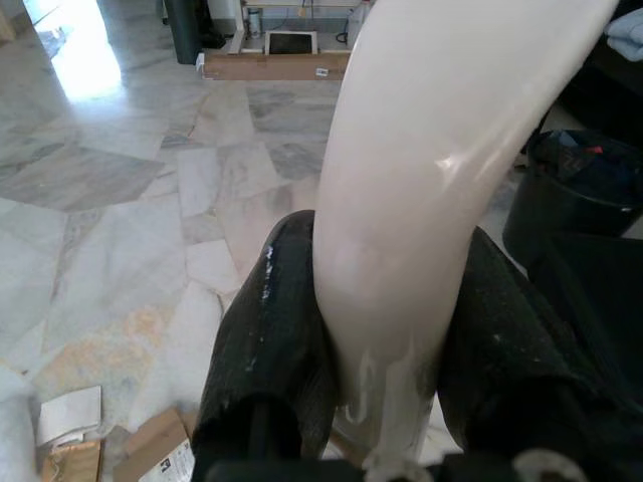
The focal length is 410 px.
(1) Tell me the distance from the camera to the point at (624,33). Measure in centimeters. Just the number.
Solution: 94.2
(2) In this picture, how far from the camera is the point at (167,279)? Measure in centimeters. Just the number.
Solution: 97.4
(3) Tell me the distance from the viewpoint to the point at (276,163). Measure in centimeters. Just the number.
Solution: 132.9
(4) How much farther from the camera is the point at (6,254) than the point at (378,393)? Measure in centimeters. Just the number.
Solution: 95.7
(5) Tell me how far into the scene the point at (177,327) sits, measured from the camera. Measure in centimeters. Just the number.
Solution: 88.2
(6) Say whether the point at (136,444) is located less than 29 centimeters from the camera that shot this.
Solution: no
